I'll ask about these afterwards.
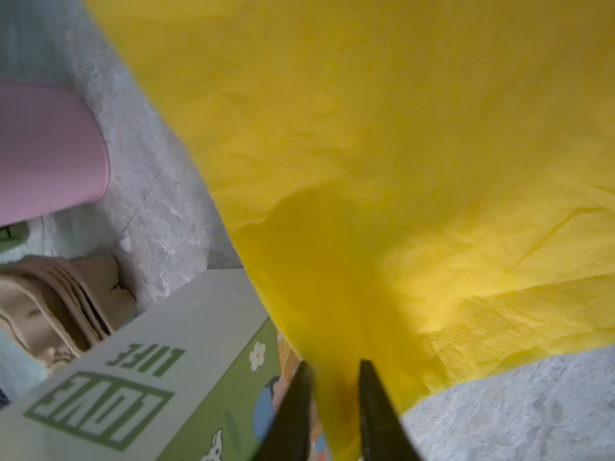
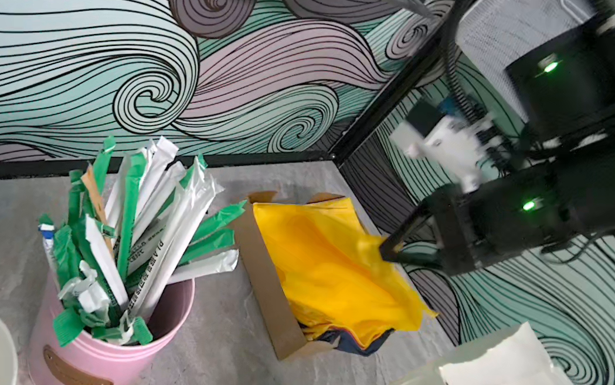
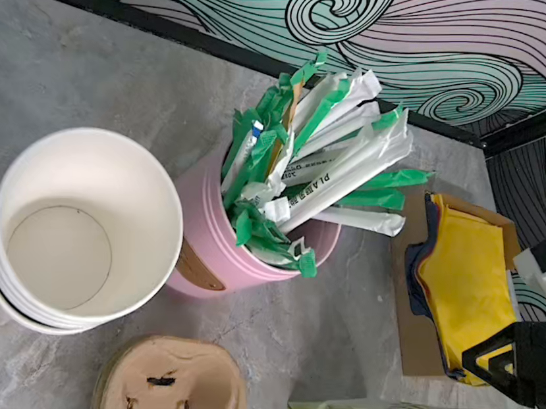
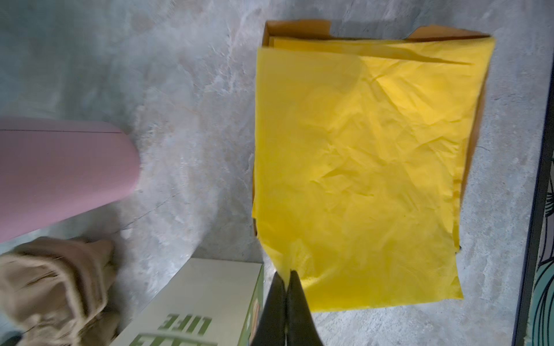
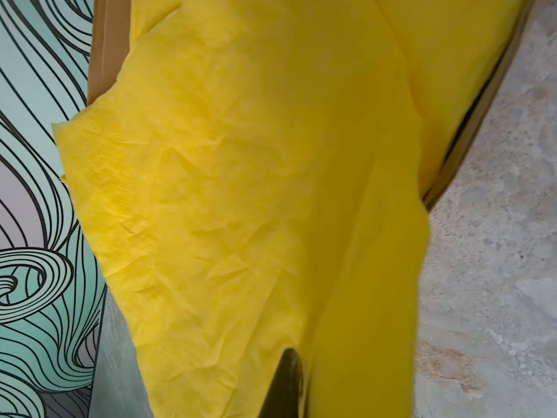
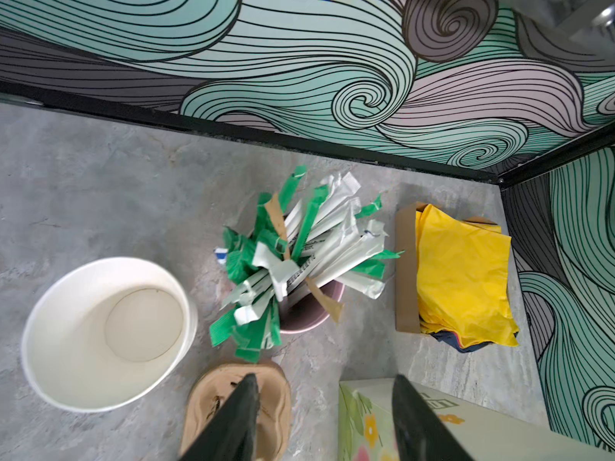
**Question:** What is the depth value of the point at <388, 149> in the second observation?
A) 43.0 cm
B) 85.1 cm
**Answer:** B

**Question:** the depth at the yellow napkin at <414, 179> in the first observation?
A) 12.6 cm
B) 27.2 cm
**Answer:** A

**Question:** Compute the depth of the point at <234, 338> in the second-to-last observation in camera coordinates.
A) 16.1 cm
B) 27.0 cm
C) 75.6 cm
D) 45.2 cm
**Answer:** A

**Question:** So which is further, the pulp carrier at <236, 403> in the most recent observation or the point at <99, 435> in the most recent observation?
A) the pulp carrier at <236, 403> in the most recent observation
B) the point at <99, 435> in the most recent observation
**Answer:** B

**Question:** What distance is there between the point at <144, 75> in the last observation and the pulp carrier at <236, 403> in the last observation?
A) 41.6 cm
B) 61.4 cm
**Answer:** A

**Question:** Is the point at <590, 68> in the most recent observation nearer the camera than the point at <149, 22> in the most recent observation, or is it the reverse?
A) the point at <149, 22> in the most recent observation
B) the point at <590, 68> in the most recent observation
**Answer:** A

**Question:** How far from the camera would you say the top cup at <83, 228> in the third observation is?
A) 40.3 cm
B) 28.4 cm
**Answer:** B

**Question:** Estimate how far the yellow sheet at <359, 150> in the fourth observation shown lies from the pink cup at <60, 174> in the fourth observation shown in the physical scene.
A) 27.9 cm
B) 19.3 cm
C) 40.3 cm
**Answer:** A

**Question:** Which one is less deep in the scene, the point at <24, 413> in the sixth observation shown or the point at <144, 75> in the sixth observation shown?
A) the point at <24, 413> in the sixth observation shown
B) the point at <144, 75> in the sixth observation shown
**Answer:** A

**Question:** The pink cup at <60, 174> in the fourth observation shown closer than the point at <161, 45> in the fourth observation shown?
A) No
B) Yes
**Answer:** B

